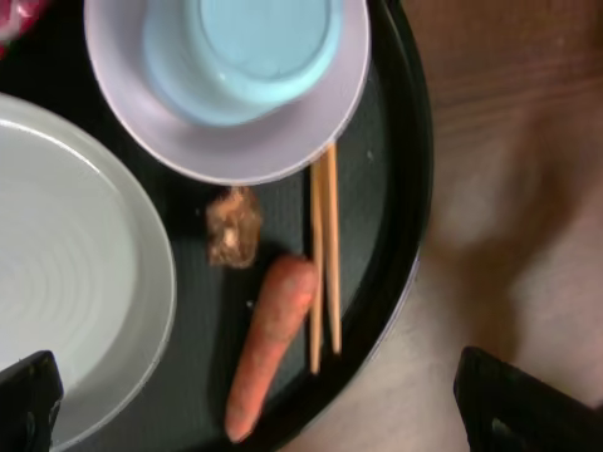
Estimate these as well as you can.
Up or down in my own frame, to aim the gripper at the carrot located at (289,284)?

Down

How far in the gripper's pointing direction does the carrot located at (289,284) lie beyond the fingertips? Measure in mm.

117 millimeters

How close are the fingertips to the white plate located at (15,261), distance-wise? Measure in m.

0.163 meters

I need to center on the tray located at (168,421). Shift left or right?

Left

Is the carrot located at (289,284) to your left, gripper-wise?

No

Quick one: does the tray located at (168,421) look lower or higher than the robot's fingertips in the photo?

Lower

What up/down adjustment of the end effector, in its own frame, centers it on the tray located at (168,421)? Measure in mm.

Down by 148 millimeters

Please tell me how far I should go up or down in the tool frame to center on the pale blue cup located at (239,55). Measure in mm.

Up by 64 millimeters

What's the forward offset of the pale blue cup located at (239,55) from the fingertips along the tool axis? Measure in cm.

7.2 centimeters

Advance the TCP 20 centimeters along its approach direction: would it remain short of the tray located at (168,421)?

No

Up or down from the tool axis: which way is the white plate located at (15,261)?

Down

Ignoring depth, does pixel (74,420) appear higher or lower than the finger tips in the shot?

Lower

